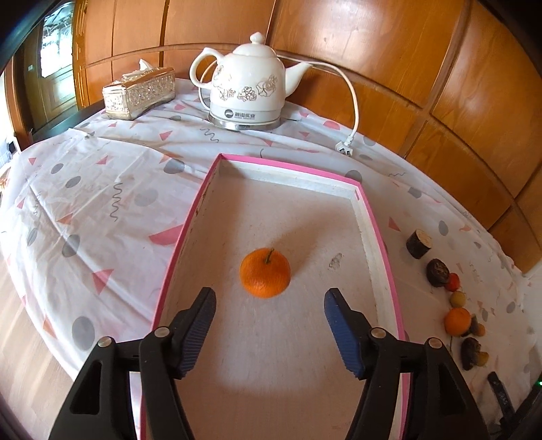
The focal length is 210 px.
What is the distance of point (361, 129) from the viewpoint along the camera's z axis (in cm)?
39.7

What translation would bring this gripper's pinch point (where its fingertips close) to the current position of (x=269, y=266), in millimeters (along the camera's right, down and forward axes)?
(0, -13, 17)

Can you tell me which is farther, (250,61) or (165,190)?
(250,61)

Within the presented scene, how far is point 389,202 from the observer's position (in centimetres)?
29.7

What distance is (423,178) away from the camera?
37.0cm

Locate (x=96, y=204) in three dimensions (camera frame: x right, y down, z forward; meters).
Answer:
(-0.216, -0.039, 0.192)

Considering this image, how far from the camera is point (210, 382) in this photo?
0.117 metres

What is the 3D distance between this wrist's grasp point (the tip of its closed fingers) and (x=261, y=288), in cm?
1.7

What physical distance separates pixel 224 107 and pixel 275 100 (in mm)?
95

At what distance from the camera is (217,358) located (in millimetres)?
130

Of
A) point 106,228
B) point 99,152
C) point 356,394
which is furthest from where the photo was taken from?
point 99,152

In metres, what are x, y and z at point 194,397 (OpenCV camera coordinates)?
(-0.053, 0.114, 0.107)

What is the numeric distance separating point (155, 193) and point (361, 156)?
38.3 cm

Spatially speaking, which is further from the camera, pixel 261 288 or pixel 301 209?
pixel 301 209

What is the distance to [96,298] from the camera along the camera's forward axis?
13.1 centimetres

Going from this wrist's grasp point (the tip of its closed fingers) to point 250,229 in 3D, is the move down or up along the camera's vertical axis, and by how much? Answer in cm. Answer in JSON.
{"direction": "up", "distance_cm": 4.1}

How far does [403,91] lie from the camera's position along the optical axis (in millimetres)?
287

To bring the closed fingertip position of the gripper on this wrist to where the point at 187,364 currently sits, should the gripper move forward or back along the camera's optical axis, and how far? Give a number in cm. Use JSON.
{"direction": "back", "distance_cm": 6.5}

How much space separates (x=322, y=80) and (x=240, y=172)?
0.323 m

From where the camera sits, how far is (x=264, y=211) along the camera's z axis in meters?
0.226

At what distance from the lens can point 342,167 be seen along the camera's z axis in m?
0.292

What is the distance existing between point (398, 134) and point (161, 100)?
22.76 inches

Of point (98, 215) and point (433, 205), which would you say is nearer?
point (98, 215)

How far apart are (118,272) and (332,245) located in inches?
8.47

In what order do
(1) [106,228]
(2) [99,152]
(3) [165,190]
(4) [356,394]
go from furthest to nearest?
(2) [99,152] > (3) [165,190] > (1) [106,228] > (4) [356,394]

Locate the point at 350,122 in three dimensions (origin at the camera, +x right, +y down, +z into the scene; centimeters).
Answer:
(18.5, -26.0, 39.8)

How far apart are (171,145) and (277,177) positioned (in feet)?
0.588
